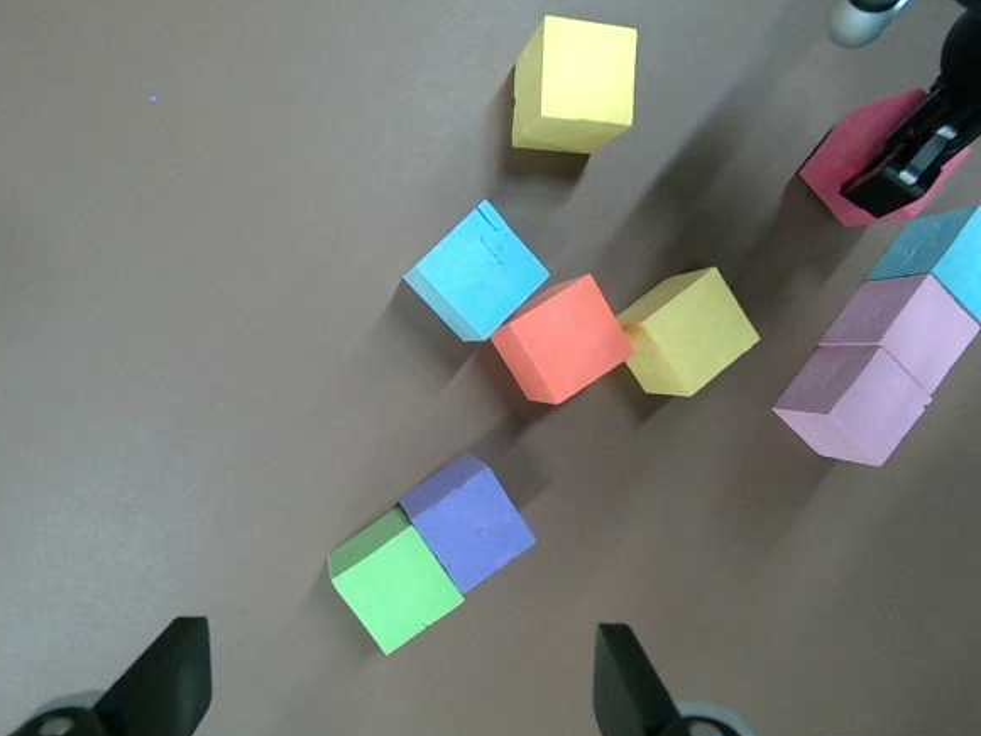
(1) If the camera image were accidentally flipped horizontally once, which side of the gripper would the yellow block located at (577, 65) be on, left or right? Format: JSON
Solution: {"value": "left"}
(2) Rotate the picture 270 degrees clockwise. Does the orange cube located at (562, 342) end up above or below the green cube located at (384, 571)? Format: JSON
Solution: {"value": "above"}
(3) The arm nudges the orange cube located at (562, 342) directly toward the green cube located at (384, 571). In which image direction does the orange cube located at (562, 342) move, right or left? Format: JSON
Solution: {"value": "left"}
